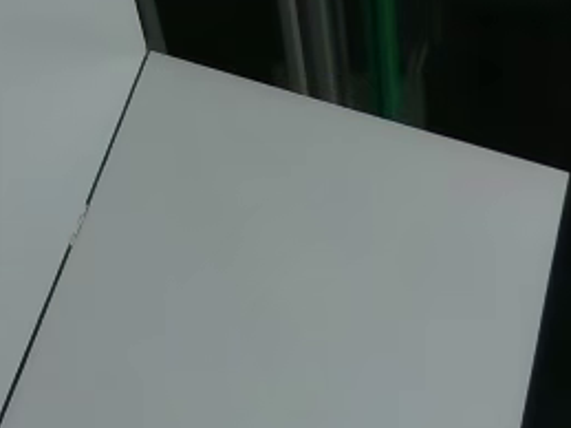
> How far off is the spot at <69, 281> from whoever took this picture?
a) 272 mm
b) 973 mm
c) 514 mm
b
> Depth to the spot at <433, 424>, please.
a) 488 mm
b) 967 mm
b
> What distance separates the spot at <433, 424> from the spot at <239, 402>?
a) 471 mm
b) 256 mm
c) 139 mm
c
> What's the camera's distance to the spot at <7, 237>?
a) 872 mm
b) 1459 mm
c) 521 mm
a
